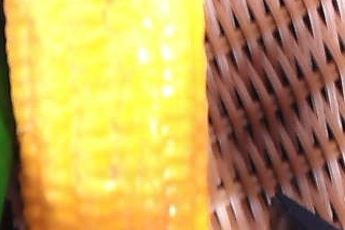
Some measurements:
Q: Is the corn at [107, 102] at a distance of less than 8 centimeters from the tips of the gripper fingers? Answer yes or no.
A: yes
